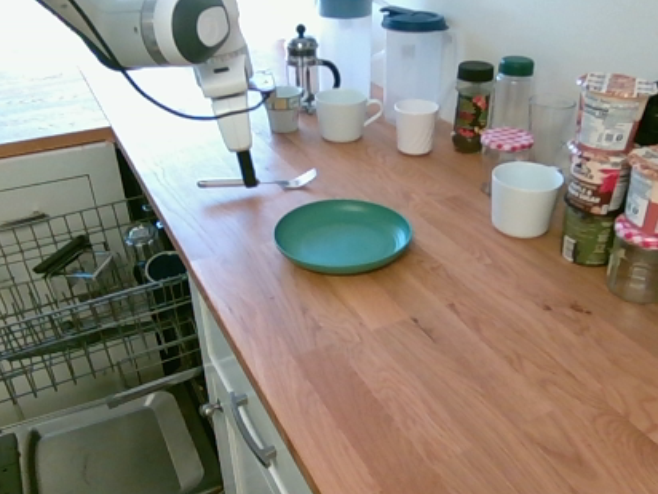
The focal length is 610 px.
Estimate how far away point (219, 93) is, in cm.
84.8
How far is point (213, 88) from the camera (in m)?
0.845
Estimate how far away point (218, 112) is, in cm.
85.6
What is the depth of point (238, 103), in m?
0.858
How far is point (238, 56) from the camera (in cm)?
87.8
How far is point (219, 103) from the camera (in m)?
0.857
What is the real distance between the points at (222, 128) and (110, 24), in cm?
18.7
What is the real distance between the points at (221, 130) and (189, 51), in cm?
12.1
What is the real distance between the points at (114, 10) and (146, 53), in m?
0.065
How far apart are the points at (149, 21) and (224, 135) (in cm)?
17.4
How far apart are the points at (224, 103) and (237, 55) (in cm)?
7.7
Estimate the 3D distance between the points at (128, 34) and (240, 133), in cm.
18.7
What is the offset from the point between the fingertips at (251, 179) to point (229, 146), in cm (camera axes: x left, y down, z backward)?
0.7, -2.7, 14.3
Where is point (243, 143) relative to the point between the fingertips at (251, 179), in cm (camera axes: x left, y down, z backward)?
-1.3, -3.2, 14.2
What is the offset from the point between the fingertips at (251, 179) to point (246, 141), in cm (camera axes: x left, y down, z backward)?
-1.8, -3.4, 14.2
